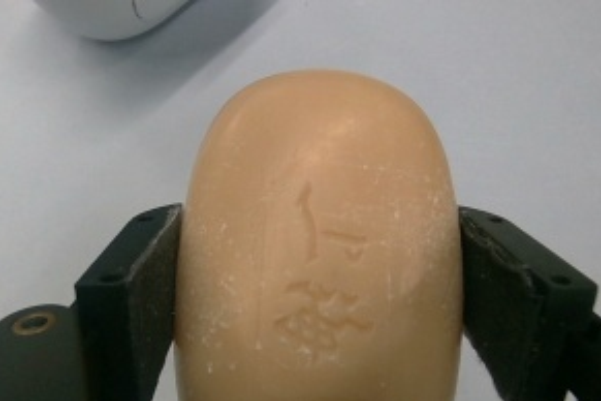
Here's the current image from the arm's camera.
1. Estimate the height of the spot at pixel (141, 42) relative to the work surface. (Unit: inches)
0.0 inches
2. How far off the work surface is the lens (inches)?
7.4 inches
